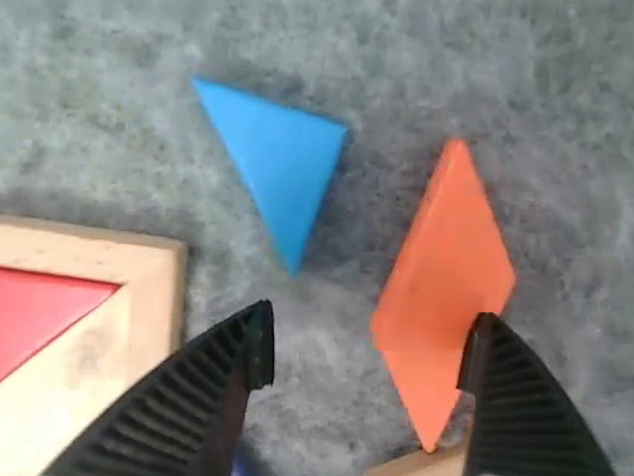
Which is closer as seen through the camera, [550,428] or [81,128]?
[550,428]

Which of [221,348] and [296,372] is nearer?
[221,348]

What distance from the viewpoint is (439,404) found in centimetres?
12.9

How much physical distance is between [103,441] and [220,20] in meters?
0.088

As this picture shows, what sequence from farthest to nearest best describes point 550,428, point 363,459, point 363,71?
point 363,459 → point 363,71 → point 550,428

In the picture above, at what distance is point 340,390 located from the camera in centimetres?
13.8

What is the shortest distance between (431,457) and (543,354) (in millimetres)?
37

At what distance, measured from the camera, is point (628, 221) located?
0.125 meters

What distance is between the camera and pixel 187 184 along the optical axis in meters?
0.127

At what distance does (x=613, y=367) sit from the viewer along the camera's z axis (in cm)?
13.2

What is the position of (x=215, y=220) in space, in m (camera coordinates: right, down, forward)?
(-0.024, -0.004, 0.128)

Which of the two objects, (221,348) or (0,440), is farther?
(0,440)

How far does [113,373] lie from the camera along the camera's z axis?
5.15 inches

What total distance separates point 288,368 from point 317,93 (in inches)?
2.65

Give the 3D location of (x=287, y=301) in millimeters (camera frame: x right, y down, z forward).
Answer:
(-7, 16, 132)

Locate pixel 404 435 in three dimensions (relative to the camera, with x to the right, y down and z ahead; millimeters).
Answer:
(22, 50, 140)

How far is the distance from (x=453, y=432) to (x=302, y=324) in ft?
0.154

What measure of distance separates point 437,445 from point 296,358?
0.137 feet

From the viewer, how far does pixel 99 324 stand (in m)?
0.127

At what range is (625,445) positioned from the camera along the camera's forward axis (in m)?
0.137

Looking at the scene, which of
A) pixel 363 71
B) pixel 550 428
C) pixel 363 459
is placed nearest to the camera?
pixel 550 428

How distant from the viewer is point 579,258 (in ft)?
0.418

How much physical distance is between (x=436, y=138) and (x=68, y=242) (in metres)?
0.086
